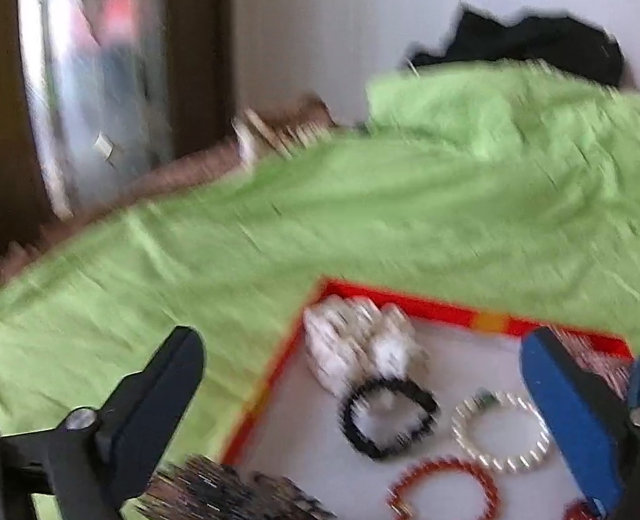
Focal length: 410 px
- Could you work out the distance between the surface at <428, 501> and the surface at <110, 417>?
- 195 mm
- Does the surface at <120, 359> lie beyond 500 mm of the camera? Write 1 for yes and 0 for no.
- 0
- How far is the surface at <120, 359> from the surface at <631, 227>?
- 614 mm
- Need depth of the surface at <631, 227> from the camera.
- 452 mm
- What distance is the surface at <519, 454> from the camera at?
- 220 mm
